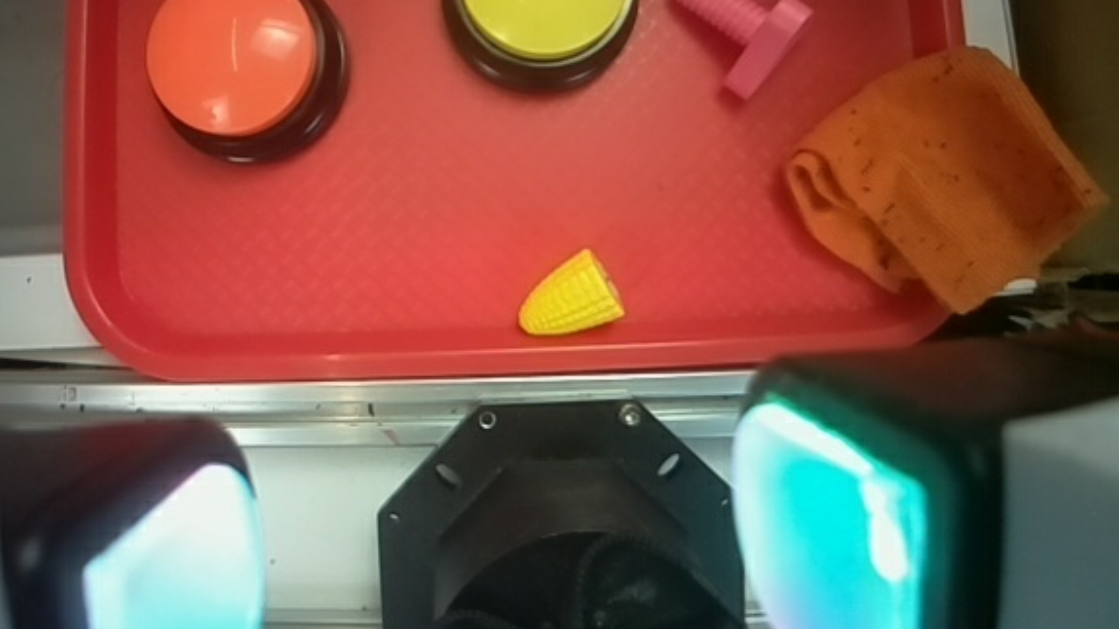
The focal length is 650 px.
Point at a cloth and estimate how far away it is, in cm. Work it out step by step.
Location: (942, 174)
Endpoints: (841, 260), (1043, 114)
Size in pixels = √((1043 - 841)² + (260 - 114)²) = 249 px
Actual size ≈ 10.0 cm
Depth = focal length · actual size / size in pixels = 650 · 10.0 / 249 = 26.1 cm
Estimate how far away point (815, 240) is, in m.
0.29
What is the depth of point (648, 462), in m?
0.27
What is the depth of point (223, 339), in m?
0.29
